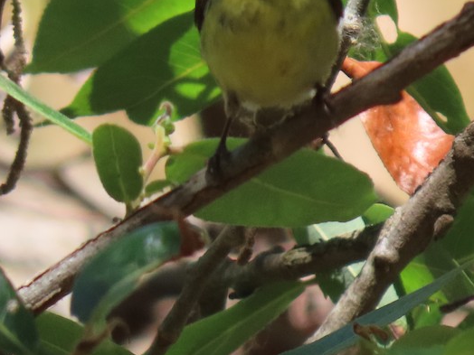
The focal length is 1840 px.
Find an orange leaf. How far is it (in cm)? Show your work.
Pixel: (402, 135)
Opposite edges: (349, 59), (428, 173)
Apparent span = √((428 - 349)² + (173 - 59)²) = 139 px
Physical span ≈ 5.0 cm
Distance from the camera = focal length · physical span / apparent span = 1840 · 5.0 / 139 = 66.2 cm
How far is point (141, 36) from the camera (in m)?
0.670
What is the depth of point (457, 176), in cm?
60.4
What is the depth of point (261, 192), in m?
0.568
